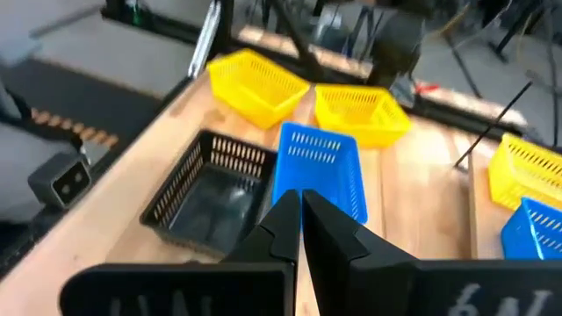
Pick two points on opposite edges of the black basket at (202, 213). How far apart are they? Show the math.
True span ≈ 14.9 cm
Edge pixels: (180, 245), (250, 144)
Span in the image = sqrt((250 - 180)^2 + (245 - 144)^2) = 123 px
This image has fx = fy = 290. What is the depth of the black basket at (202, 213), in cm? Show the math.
Depth = focal length * true span / span in the image = 290 * 14.9 / 123 = 35.1 cm
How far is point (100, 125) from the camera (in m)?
1.423
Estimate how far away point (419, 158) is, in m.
0.513
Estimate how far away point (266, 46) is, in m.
0.690
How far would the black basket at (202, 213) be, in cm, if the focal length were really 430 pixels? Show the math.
Depth = focal length * true span / span in the image = 430 * 14.9 / 123 = 52.1 cm
